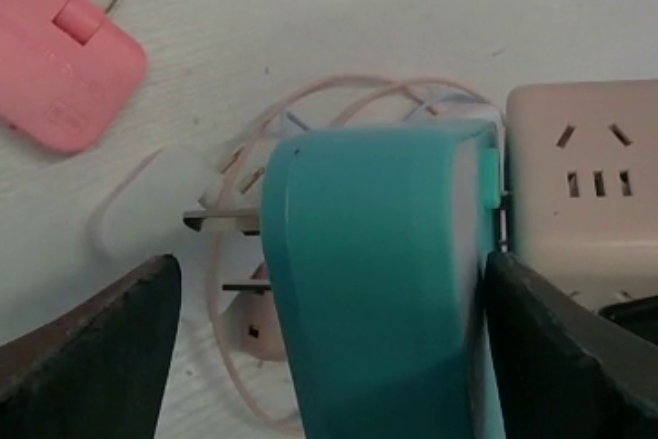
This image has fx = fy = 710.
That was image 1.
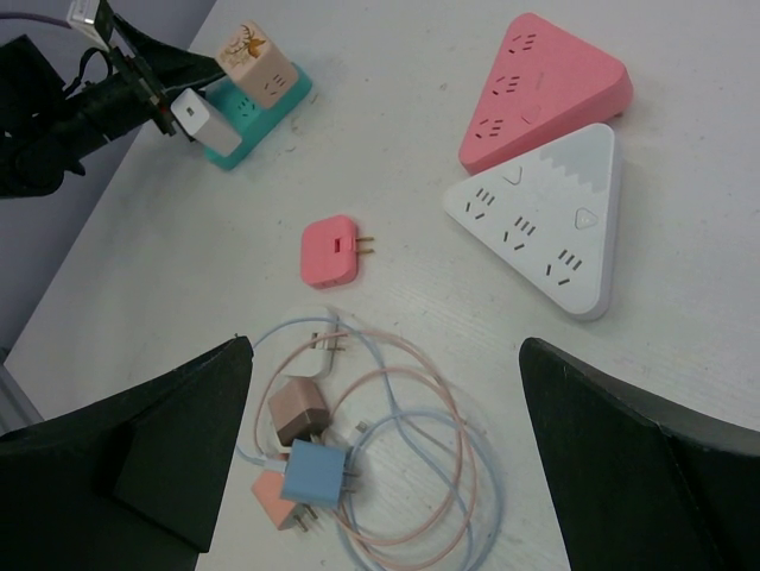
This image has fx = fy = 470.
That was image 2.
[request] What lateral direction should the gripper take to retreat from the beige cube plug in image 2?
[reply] right
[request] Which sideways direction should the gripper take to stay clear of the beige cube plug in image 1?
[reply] left
